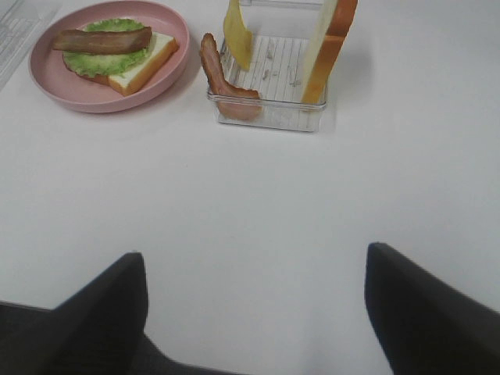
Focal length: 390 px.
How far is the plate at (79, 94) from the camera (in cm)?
47.9
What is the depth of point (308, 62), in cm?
46.4
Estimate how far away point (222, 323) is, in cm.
33.8
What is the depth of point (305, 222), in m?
0.390
